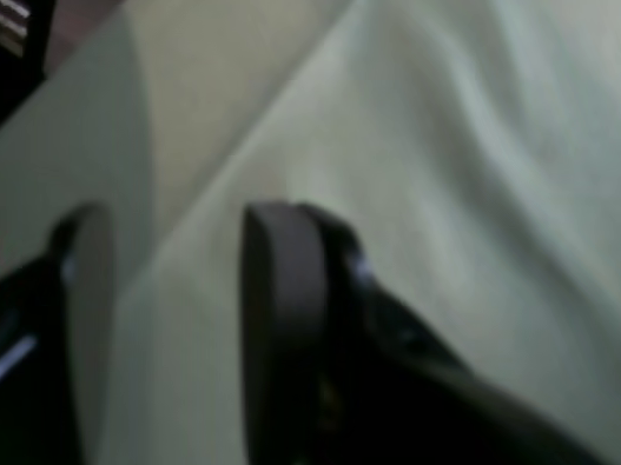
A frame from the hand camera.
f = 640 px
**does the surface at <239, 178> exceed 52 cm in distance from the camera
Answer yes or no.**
no

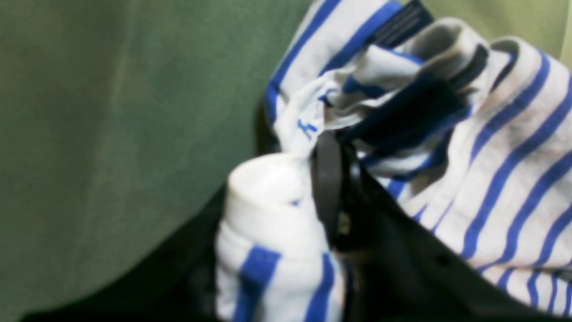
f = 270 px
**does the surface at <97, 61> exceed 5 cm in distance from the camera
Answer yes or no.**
yes

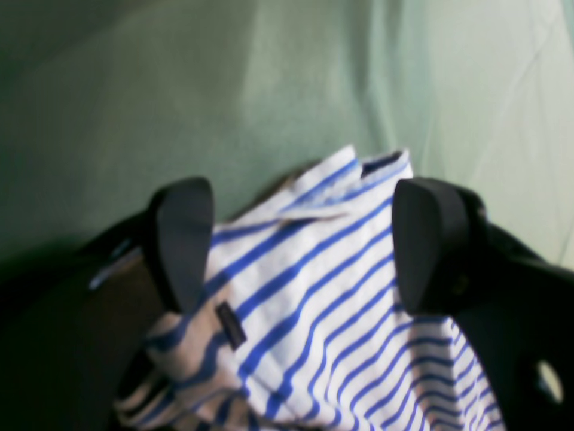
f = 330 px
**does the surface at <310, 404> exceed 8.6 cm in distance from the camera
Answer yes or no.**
yes

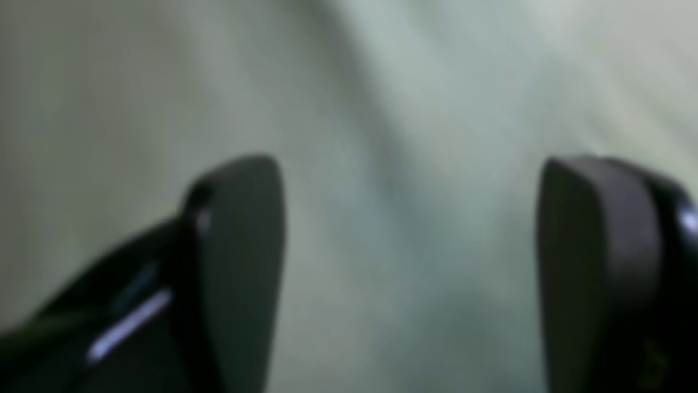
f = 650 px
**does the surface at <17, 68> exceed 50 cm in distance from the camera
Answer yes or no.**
no

